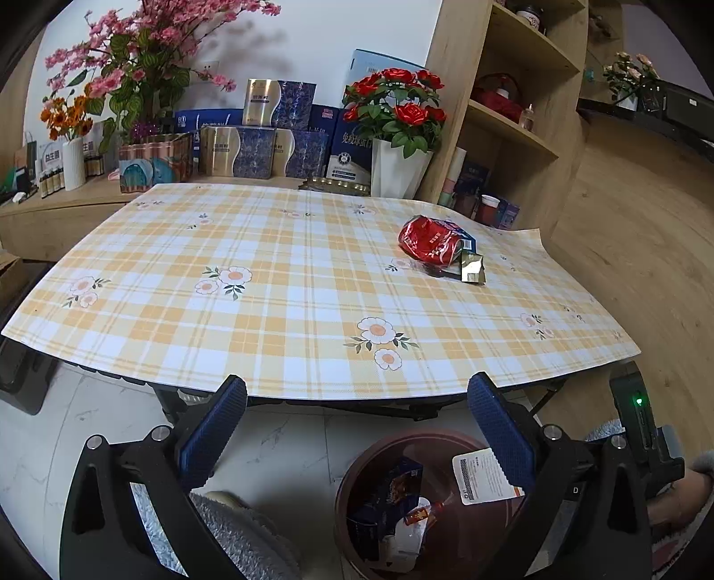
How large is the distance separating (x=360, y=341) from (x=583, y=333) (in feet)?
1.466

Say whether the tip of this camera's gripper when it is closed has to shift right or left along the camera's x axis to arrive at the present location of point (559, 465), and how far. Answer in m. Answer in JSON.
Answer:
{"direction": "right", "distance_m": 0.055}

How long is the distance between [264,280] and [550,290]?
1.868ft

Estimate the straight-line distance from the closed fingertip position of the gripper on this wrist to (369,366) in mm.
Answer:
110

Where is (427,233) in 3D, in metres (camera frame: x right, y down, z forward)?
(0.120, -0.106, 0.439)

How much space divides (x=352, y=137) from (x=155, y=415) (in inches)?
40.73

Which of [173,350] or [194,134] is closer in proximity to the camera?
[173,350]

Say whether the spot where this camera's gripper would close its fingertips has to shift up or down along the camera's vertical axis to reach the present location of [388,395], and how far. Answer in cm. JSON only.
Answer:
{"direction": "down", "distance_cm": 4.6}

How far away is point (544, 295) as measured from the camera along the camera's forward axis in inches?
18.24

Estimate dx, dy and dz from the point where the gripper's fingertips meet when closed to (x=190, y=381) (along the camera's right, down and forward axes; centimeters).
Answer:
(-12.6, 3.0, 4.6)

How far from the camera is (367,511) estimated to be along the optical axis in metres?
0.280

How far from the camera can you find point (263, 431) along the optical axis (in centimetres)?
61.3

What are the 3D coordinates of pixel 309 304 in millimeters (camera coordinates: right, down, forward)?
(-47, 7, 286)

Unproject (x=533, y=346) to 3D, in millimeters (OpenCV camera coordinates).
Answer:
(243, 68, 315)

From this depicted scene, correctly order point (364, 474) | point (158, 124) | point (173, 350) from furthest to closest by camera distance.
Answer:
point (158, 124) > point (364, 474) > point (173, 350)

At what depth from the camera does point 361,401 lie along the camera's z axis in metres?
0.207

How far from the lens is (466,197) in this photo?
0.806 meters

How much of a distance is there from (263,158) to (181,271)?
59.7cm

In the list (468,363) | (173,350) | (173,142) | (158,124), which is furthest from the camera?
(158,124)

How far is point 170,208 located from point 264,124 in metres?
0.460

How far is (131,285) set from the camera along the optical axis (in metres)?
0.237

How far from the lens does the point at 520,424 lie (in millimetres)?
69

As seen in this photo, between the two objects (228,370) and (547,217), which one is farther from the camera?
(547,217)

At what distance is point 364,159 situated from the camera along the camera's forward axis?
868 millimetres

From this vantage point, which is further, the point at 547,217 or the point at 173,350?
the point at 547,217

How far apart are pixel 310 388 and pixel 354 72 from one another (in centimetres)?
95.2

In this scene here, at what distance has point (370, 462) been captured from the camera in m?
0.318
